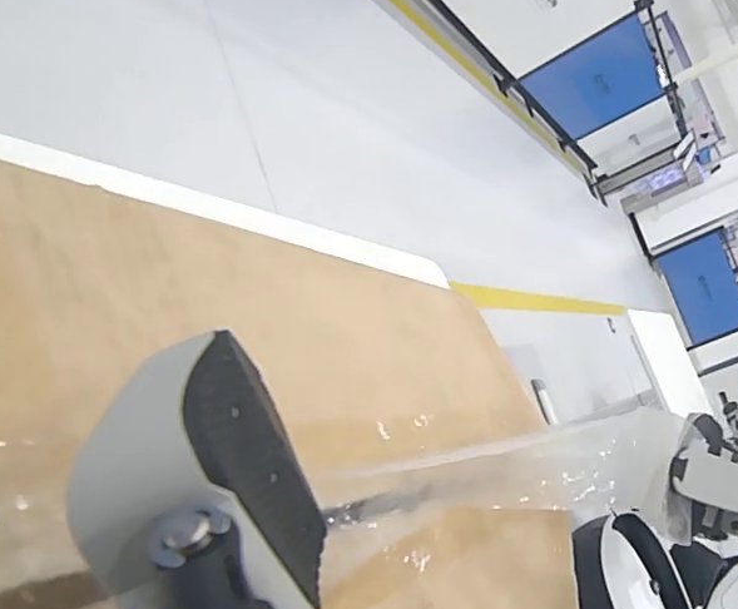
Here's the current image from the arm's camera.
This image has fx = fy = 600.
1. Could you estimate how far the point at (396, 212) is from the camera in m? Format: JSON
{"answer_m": 2.28}
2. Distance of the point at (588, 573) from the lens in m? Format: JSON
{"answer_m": 1.70}
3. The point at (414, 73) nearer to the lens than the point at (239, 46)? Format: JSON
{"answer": false}
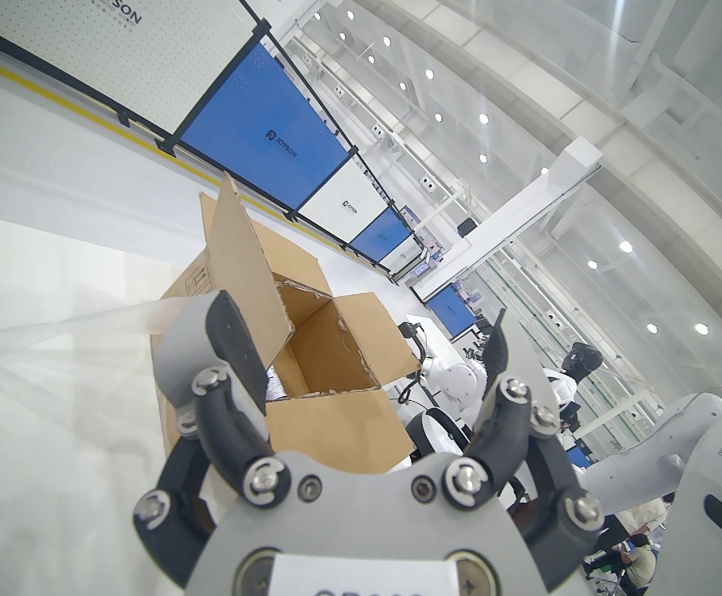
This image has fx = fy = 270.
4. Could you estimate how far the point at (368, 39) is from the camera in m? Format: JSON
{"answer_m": 8.70}
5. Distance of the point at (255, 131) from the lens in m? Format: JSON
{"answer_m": 2.34}
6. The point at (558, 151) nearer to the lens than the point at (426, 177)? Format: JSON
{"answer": true}
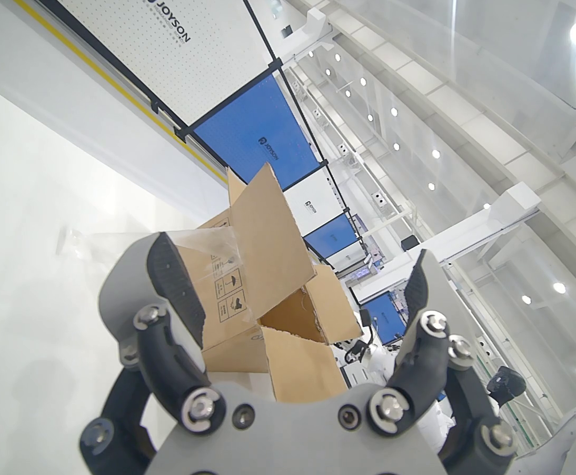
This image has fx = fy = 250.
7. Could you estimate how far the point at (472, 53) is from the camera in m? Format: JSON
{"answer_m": 7.07}
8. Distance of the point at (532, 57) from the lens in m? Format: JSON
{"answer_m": 5.71}
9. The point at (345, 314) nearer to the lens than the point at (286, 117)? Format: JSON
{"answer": true}
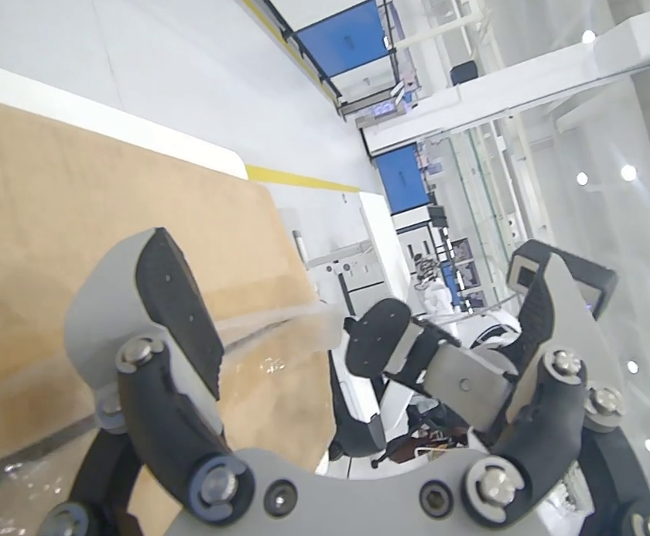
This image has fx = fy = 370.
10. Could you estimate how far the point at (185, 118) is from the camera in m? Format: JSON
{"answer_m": 1.75}
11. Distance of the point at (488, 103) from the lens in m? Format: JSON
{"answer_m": 6.54}
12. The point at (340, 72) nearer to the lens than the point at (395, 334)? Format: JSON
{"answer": false}
